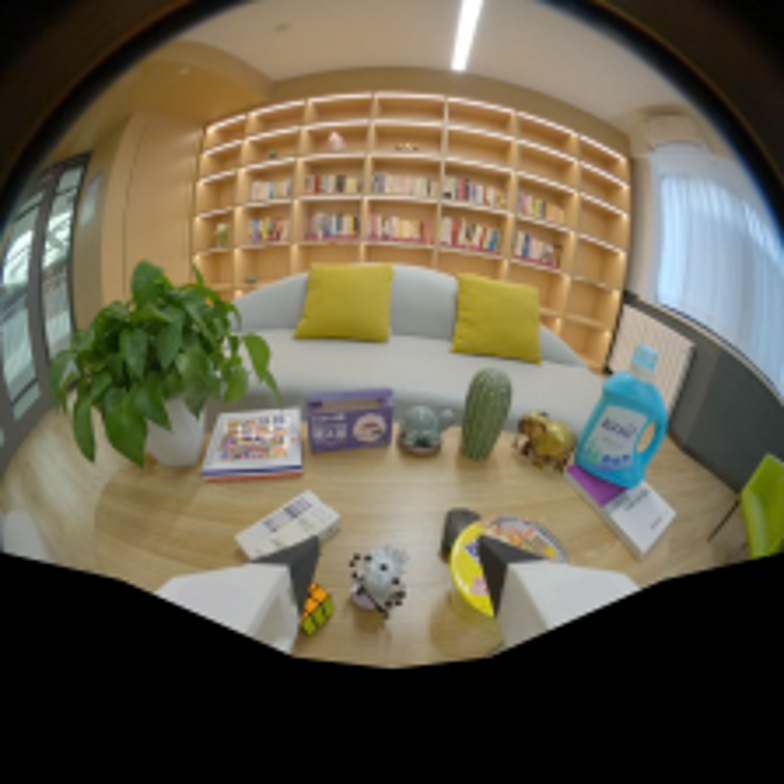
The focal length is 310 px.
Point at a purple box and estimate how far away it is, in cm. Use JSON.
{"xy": [351, 421], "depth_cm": 55.1}
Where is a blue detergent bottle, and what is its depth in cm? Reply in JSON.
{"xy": [621, 428], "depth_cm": 43.8}
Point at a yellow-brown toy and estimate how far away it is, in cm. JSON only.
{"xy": [544, 439], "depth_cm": 52.4}
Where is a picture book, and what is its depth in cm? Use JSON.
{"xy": [253, 442], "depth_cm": 53.4}
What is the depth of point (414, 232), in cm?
224.2
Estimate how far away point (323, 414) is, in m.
0.53
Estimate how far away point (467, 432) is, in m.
0.55
